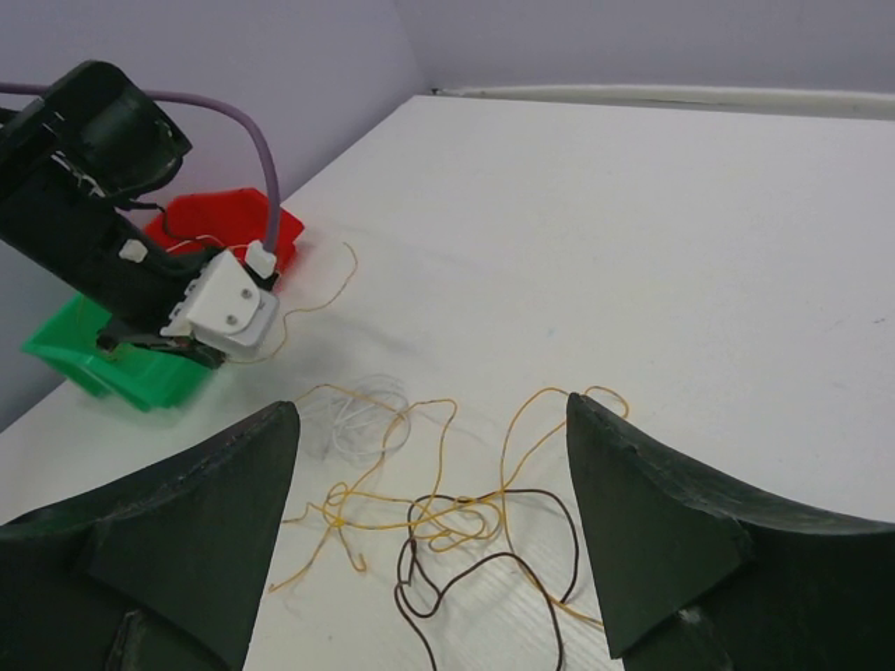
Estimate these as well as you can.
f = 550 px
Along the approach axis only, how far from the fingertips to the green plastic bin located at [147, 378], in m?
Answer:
0.202 m
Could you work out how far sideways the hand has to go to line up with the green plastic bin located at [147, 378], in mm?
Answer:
258 mm to the left
